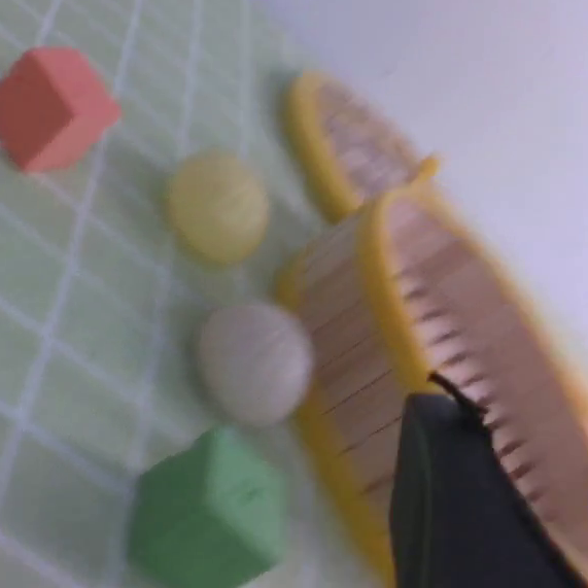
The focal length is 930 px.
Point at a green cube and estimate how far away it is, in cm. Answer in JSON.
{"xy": [209, 502], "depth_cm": 27.9}
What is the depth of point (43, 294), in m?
0.332
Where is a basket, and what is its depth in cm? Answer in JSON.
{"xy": [379, 318], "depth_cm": 40.2}
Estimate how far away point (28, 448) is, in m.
0.282
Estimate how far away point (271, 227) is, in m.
0.518
